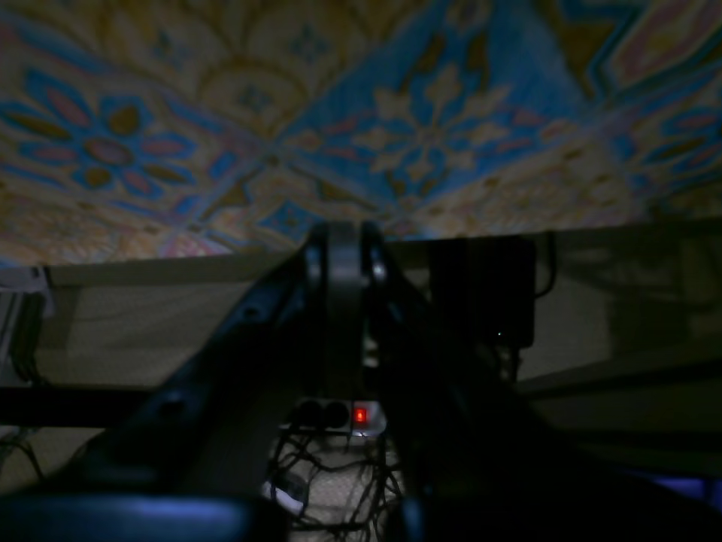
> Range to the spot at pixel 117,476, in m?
Around 0.049 m.
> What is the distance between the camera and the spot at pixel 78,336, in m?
Around 0.694 m.
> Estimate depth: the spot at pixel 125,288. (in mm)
Around 715 mm.
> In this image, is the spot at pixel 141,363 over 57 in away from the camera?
Nope.
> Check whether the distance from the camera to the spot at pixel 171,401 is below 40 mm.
Nope.
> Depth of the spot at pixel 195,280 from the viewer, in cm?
Around 72.1 cm.
